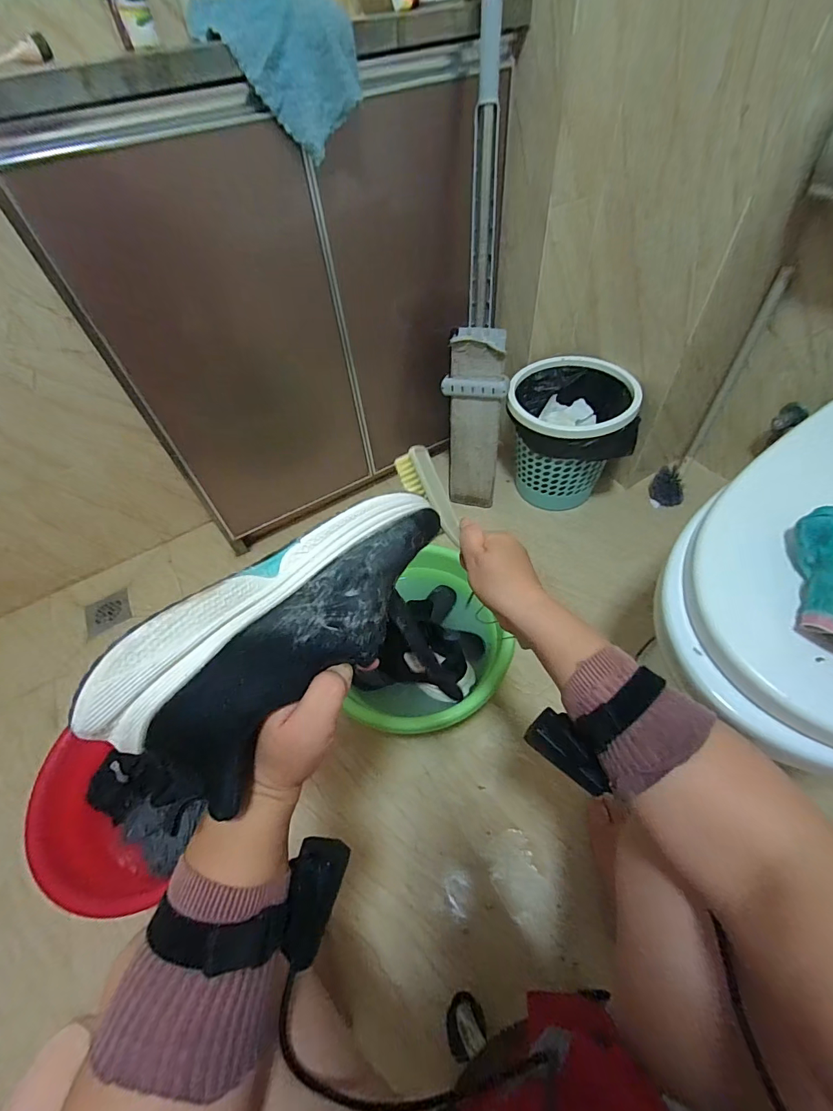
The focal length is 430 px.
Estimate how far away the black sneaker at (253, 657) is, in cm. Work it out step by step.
Edges: (410, 493), (165, 769)
Physical size across the view ≈ 26.1 cm
Size in pixels = √((410 − 165)² + (769 − 493)²) = 369 px
Distance = focal length × physical size ÷ size in pixels = 430 × 26.1 ÷ 369 = 30.4 cm
